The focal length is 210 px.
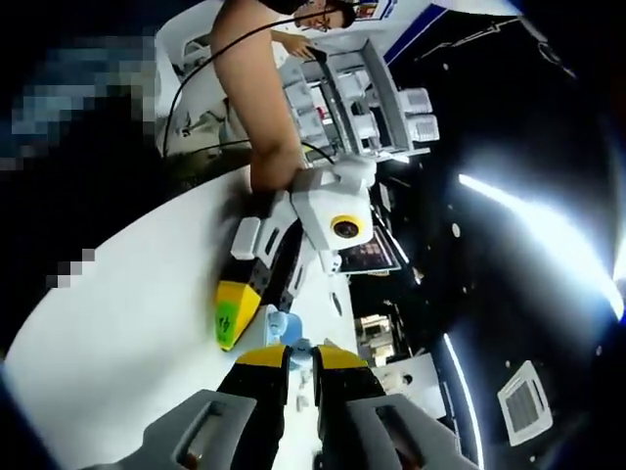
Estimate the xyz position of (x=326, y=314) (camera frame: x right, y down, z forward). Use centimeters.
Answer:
(5.3, 17.3, 50.7)

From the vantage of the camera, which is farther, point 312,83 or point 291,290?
point 312,83

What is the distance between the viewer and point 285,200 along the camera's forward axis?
6.77 inches

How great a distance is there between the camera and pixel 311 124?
1.875 m

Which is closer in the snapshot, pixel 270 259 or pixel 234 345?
pixel 234 345

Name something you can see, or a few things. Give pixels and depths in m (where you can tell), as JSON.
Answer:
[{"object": "case", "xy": [277, 326], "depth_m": 0.140}, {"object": "white counter", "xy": [117, 333]}]

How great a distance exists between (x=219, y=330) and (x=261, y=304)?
4.4 cm

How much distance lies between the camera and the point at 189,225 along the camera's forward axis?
135mm

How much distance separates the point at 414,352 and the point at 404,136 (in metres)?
4.893

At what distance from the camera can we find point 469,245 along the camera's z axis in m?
2.309

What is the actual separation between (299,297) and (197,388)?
25.5cm

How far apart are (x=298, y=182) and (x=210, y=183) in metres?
0.084

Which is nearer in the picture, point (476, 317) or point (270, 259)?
point (270, 259)

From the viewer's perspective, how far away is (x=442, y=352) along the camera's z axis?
337.7 centimetres

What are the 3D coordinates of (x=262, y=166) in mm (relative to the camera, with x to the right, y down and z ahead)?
(-47, -89, 213)

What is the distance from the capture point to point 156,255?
10.0 centimetres

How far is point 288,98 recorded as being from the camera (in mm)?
1650

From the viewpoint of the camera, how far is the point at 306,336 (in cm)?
31.8
